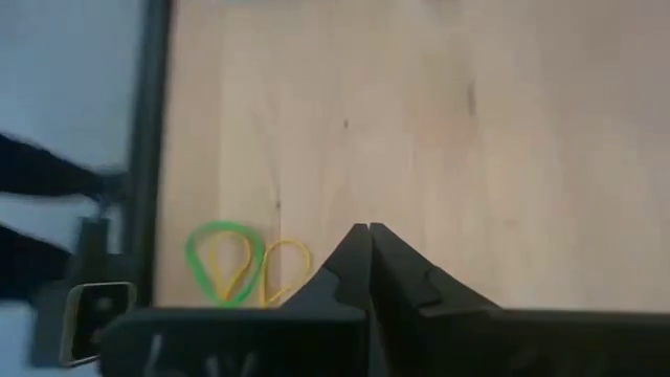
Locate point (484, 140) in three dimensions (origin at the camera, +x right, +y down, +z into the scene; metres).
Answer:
(0.100, -0.031, 0.226)

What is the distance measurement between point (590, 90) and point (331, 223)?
193 millimetres

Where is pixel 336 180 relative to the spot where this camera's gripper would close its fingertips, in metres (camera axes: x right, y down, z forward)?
(-0.008, -0.023, 0.127)

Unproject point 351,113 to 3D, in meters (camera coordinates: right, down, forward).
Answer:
(0.013, -0.052, 0.244)

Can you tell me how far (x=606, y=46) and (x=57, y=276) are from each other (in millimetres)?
378

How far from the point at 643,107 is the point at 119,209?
36.1 cm

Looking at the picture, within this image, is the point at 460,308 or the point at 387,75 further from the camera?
the point at 387,75

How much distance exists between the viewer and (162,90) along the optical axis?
0.896 ft

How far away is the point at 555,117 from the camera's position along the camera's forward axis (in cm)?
22.2

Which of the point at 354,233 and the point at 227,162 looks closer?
the point at 354,233

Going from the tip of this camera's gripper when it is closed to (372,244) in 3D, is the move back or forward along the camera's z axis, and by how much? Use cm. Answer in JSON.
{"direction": "back", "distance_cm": 2.0}

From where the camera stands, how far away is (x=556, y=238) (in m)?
0.207

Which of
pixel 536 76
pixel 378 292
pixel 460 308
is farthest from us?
pixel 536 76

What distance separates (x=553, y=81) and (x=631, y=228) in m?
0.104

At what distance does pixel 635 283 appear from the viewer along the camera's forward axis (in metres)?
0.196

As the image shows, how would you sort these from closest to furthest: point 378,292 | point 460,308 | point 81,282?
point 460,308 → point 378,292 → point 81,282

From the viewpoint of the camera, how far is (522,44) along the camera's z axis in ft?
0.772

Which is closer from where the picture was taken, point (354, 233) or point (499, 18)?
point (354, 233)

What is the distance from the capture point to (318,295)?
0.205 ft

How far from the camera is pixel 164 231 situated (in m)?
0.248

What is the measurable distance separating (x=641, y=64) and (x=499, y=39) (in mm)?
89

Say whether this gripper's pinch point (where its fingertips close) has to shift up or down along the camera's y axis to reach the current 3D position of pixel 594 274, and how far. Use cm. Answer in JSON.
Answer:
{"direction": "down", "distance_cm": 3.4}

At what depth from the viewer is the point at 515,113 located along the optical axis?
226 millimetres

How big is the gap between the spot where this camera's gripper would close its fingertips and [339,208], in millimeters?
122

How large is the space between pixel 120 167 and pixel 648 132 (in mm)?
370

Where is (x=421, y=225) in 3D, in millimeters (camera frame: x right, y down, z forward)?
(57, 25, 221)

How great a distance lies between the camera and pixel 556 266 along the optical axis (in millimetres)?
204
